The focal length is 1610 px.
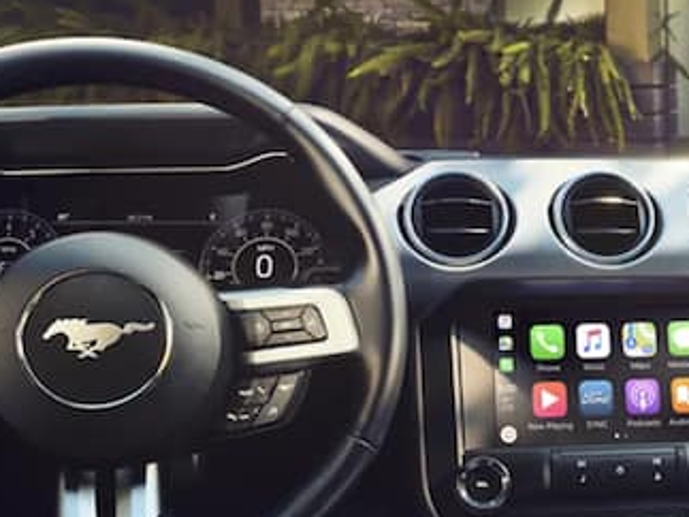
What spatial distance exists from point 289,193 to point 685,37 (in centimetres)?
840

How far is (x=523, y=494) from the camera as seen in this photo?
182 centimetres

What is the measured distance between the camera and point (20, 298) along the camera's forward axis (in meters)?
1.44

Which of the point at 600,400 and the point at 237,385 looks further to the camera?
the point at 600,400

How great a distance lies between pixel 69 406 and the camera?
1415 millimetres

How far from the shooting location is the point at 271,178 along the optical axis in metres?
1.89

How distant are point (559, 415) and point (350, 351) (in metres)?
0.42

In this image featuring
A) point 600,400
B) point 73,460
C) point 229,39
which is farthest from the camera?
point 229,39

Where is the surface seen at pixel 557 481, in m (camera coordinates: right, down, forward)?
(0.24, 0.25, 1.81)

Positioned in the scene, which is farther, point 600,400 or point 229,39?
point 229,39

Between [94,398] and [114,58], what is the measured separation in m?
0.32

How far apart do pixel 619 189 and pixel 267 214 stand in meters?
0.42

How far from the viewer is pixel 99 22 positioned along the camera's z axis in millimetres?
8763

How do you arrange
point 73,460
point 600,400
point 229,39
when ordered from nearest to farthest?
1. point 73,460
2. point 600,400
3. point 229,39

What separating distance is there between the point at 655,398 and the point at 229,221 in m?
0.53

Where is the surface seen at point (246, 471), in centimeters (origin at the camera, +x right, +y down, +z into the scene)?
(-11, 25, 189)

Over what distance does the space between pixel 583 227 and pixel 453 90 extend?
21.8 feet

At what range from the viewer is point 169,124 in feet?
6.12

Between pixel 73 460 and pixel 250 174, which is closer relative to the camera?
pixel 73 460

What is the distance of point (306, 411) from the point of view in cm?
177

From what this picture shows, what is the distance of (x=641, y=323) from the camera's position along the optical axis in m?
1.88

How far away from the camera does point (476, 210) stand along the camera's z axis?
6.20 feet

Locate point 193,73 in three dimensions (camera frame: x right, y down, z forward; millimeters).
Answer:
(-136, -168, 1514)
